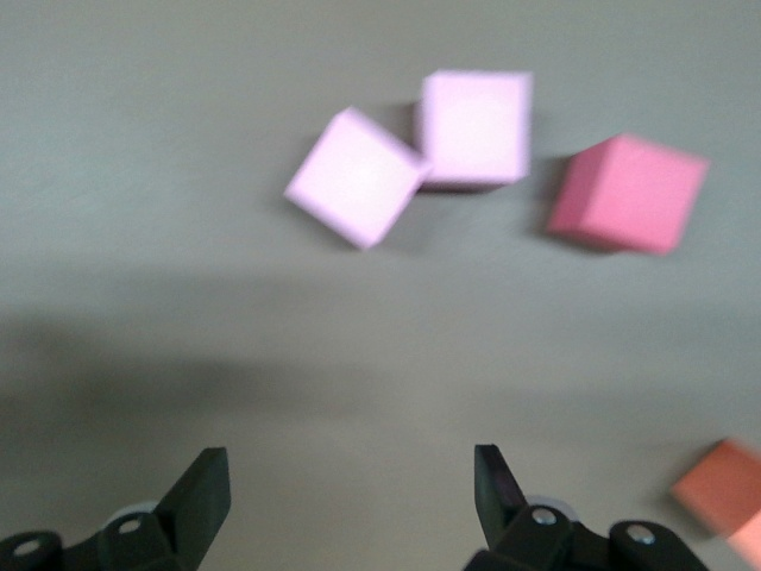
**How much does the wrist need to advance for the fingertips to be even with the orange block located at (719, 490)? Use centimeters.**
Approximately 16 cm.

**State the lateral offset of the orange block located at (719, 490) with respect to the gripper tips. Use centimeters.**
Looks like 26 cm right.

